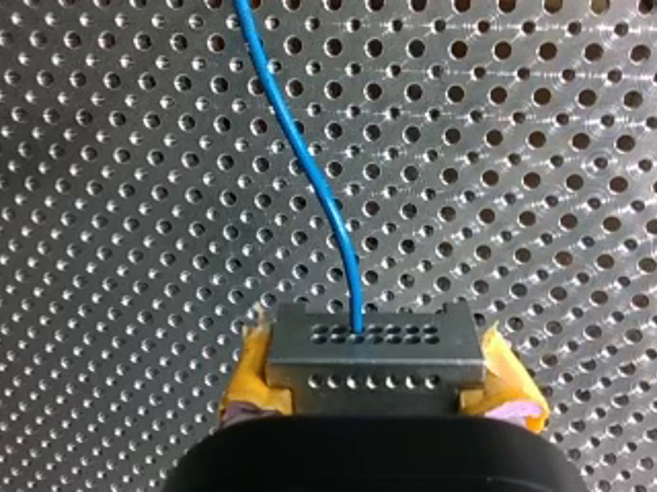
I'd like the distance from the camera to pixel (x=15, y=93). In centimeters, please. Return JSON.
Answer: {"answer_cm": 35.5}
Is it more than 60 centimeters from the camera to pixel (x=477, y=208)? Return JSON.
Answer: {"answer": false}
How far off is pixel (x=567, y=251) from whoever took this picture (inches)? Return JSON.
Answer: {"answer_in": 12.2}
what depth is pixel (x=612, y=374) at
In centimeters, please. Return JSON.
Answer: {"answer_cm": 32.6}
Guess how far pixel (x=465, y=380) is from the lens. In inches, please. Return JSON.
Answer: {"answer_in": 4.9}
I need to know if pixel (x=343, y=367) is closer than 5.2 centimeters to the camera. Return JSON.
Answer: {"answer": false}
